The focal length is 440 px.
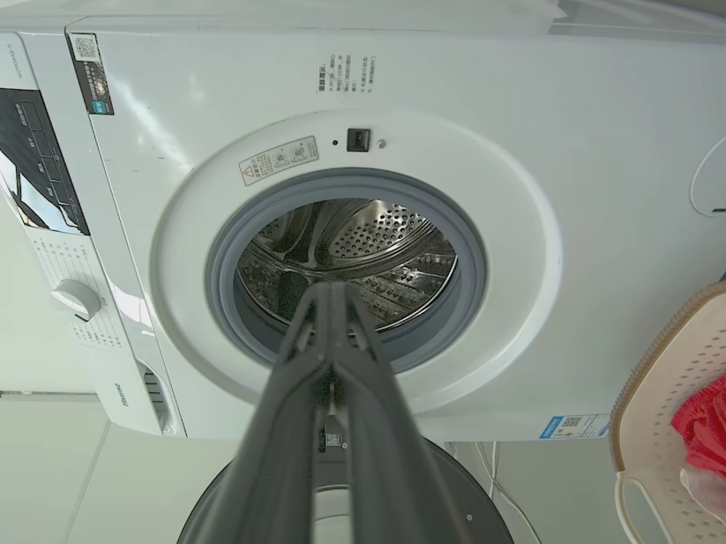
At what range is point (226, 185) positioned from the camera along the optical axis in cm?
43.8

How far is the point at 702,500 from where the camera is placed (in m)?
0.489

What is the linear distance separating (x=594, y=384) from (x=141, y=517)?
1.149 metres

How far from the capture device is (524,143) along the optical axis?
421 millimetres

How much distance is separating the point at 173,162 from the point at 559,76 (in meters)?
0.356

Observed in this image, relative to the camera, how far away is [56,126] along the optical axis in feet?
1.230

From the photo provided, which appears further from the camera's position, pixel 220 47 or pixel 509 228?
pixel 509 228

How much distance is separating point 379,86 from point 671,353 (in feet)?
1.420

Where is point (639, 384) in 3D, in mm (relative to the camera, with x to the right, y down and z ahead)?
(326, 134, 539)

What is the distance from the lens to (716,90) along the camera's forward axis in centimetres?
41.0

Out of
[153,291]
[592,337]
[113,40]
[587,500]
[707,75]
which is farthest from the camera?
[587,500]

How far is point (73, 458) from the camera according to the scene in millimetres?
1258

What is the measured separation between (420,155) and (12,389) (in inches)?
70.82

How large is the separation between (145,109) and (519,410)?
654 mm

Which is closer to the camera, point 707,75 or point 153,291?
point 707,75

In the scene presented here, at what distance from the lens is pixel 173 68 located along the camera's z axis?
350mm

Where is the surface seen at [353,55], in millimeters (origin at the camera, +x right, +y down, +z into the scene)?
(-9, -179, 358)

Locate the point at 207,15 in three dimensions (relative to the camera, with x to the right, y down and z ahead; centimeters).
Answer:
(-13.5, -22.3, 36.4)

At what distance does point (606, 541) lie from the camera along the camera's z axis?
0.814m

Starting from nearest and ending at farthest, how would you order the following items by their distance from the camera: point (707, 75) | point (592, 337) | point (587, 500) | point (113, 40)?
point (113, 40) < point (707, 75) < point (592, 337) < point (587, 500)

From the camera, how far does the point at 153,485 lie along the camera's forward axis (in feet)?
3.873

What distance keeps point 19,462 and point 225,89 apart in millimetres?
1496

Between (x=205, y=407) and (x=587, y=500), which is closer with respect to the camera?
(x=205, y=407)
